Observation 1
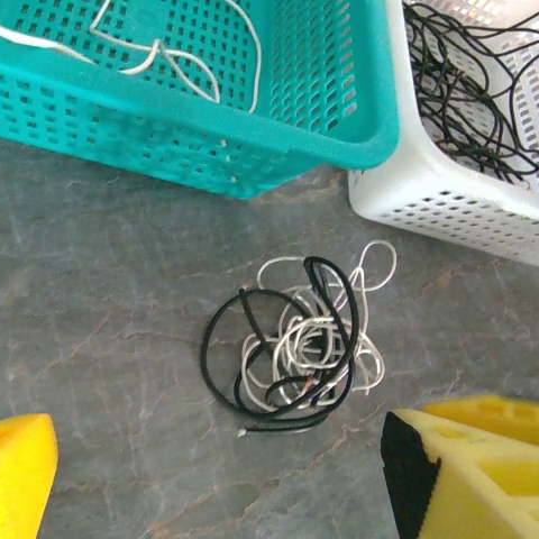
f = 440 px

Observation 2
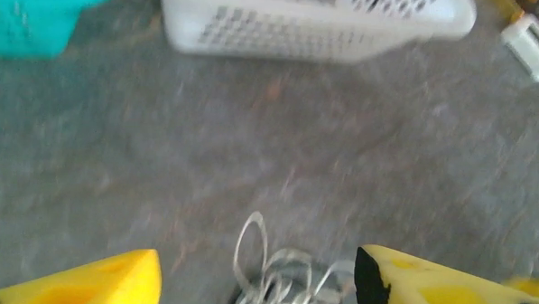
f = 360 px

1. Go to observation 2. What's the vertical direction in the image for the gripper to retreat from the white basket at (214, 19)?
down
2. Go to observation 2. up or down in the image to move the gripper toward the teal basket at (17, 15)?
up
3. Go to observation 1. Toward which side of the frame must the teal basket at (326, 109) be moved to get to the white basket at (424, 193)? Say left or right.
right
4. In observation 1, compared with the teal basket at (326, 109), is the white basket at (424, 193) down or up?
down
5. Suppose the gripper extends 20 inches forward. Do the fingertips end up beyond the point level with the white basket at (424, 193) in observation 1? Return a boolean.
true
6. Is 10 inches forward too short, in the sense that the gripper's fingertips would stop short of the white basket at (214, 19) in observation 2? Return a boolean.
false
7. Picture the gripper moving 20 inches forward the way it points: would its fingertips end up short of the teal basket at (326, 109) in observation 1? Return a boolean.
false
